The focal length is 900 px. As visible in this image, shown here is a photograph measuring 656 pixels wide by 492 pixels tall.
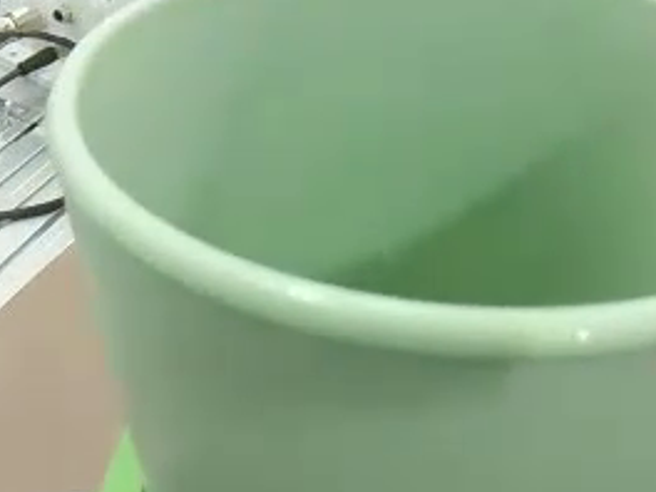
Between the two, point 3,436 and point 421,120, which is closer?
point 421,120

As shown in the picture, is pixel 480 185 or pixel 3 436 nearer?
pixel 480 185

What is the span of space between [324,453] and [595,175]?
6.7 centimetres

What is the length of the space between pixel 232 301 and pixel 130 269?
0.01m

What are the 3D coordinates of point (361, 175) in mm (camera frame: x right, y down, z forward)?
(5, -10, 128)

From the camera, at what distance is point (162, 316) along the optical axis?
6.8 cm

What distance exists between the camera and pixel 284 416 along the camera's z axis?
67 millimetres

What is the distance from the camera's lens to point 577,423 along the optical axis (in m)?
0.06

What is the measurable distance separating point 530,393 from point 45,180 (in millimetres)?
635

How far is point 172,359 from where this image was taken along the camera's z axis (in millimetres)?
70

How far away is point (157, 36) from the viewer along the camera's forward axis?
0.10 m

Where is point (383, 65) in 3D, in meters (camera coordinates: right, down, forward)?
(0.007, -0.024, 0.119)

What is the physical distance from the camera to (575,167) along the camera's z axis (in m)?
0.12

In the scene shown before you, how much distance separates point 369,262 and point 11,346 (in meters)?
0.26

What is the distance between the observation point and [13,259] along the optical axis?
584 millimetres

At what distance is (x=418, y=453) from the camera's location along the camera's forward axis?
65 mm

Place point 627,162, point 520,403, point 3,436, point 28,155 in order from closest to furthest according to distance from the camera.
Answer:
point 520,403 < point 627,162 < point 3,436 < point 28,155

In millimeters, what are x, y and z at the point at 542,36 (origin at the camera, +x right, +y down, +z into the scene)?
(28, -28, 114)

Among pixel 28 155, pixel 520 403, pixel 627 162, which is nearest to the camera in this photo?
pixel 520 403

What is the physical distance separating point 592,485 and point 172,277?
0.120ft

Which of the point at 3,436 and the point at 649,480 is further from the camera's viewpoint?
the point at 3,436

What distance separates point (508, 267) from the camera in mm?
132
